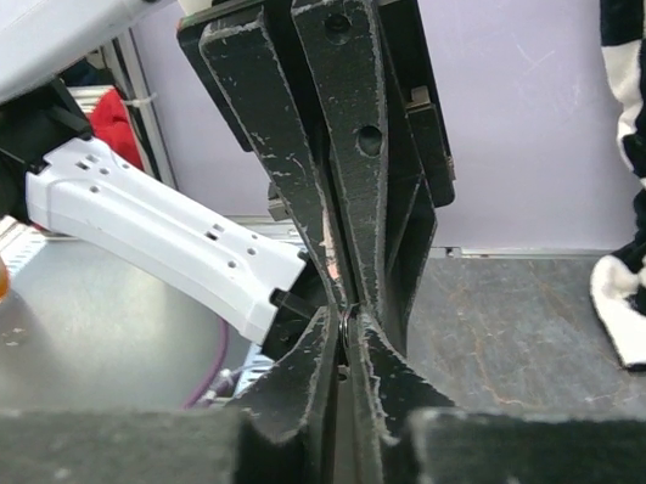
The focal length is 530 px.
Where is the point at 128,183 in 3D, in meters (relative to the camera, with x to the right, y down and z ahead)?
(-0.139, -0.042, 0.385)

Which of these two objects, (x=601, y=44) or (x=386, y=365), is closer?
(x=386, y=365)

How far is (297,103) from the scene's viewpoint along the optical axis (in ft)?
0.52

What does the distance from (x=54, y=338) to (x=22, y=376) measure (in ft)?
0.17

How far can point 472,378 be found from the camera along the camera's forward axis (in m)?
0.47

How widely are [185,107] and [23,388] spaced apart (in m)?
0.36

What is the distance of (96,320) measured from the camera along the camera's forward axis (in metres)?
0.58

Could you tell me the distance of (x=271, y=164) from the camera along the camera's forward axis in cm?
16.5

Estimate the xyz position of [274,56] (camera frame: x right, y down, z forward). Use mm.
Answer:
(-13, -52, 150)

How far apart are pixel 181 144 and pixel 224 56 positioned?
1.851 feet

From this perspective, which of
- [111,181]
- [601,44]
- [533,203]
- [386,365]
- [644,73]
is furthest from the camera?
[533,203]

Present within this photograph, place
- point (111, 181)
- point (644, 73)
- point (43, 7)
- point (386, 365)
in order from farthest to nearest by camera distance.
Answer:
1. point (644, 73)
2. point (111, 181)
3. point (43, 7)
4. point (386, 365)

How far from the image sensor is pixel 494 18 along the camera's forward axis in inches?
21.12

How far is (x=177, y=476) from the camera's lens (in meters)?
0.04

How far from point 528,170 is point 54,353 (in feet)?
1.85

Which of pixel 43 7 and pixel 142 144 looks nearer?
pixel 43 7

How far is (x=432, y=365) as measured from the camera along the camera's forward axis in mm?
485

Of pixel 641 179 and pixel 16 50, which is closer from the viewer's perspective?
pixel 16 50

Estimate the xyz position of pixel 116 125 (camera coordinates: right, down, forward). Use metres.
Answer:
(-0.263, -0.148, 0.688)

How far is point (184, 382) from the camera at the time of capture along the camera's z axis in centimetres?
49.7

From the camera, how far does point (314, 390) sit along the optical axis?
8.9 centimetres

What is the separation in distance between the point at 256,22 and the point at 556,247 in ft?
2.00

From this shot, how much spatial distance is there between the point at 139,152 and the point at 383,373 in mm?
653
